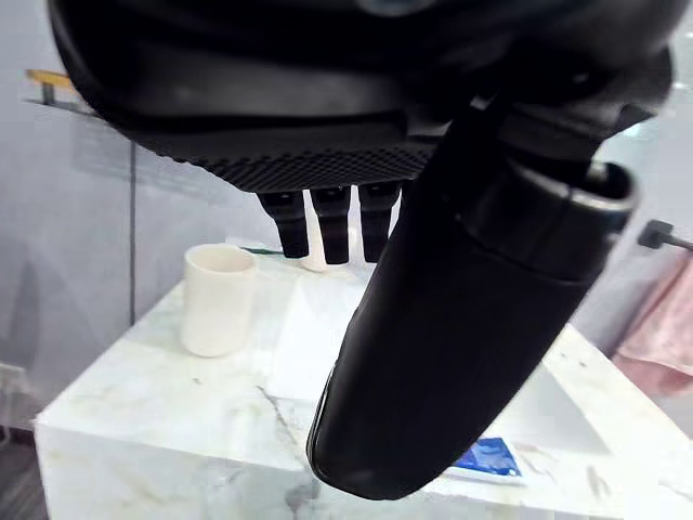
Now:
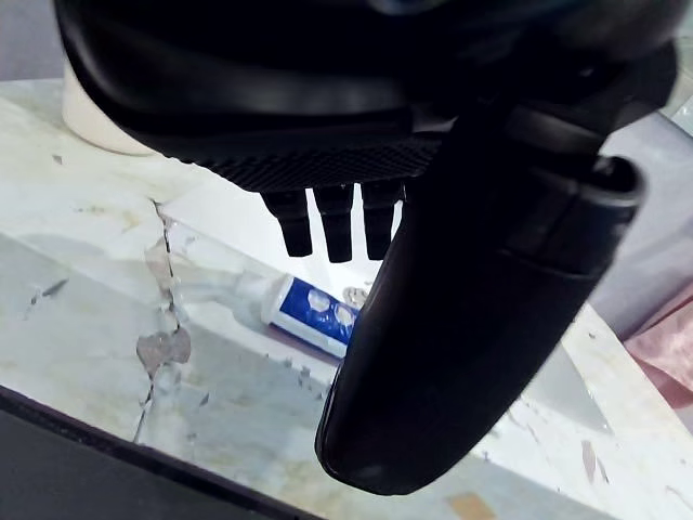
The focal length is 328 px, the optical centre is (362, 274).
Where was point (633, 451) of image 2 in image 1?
[640, 457]
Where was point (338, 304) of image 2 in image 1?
hidden
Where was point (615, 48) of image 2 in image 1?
on the gripper
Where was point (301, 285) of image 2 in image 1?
hidden
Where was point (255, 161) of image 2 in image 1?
on the gripper
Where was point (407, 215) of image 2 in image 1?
on the gripper
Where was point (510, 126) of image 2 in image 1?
on the gripper
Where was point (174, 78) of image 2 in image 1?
on the gripper
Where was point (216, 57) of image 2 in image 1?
on the gripper
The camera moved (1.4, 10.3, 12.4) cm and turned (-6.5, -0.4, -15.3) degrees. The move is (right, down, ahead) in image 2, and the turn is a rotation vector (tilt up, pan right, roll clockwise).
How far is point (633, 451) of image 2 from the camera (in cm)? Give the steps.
Same point in image 1: (640, 457)
Lens distortion: small
Corrected for the turn = (640, 457) rotated by (6.5, 0.4, 15.3) degrees = (576, 474)
Disparity in x = 576 − 633 = -57 px
Pixels from centre = 576 − 362 = 214 px
Depth = (focal length × move right − pixels from centre × move ahead) / disparity = (328 × 1.4 − 214 × 12.4) / (-57) = (459.2 − 2653.6) / (-57) = -2194.4 / (-57) = 38.5 cm
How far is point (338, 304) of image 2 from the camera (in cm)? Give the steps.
Same point in image 1: hidden, so can't triangulate
Depth ≈ 23.8 cm
